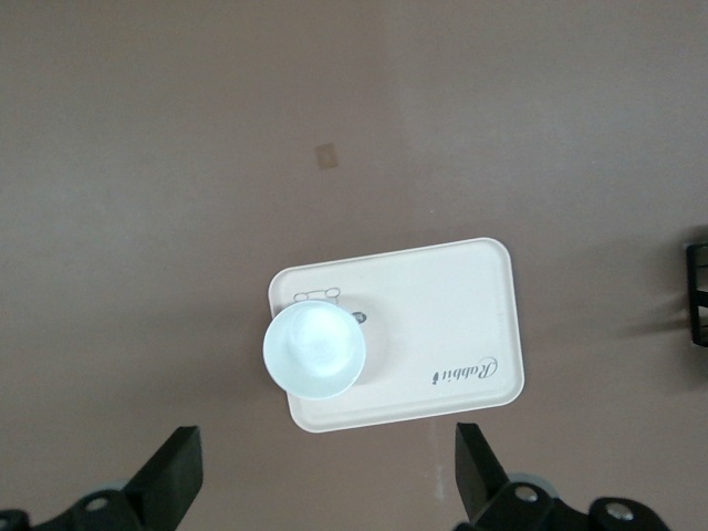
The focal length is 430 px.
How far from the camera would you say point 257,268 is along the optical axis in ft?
1.789

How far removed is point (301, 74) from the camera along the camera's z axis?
20.39 inches

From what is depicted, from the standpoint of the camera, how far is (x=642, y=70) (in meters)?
0.512

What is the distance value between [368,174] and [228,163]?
0.574 feet

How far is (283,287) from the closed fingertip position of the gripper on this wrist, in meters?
0.393

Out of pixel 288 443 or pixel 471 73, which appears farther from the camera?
pixel 288 443

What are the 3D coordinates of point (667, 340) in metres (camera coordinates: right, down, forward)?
(0.400, 0.090, 0.548)

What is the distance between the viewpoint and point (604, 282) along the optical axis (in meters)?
0.542

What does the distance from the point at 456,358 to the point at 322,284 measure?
197 millimetres

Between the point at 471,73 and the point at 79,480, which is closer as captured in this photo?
the point at 471,73

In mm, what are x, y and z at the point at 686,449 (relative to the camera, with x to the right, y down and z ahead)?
(436, 238, 564)

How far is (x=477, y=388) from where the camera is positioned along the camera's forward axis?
0.557m

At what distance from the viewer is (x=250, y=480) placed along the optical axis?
57.7 cm

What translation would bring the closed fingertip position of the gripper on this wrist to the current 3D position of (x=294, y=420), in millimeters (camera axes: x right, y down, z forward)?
(-73, 137, 402)

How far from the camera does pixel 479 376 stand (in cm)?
55.5

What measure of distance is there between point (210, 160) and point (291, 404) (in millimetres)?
328

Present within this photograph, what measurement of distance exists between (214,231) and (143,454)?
1.044 feet

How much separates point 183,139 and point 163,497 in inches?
19.43

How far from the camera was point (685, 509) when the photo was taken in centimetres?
57.2

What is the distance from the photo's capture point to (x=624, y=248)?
536 mm

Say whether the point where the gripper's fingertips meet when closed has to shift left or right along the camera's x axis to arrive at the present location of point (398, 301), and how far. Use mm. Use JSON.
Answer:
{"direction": "right", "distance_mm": 63}

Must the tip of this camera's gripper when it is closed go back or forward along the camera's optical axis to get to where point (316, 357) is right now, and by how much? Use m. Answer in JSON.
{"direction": "forward", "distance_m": 0.374}

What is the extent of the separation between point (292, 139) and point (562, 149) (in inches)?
13.08

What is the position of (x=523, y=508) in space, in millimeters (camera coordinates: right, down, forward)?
(39, 55, 98)
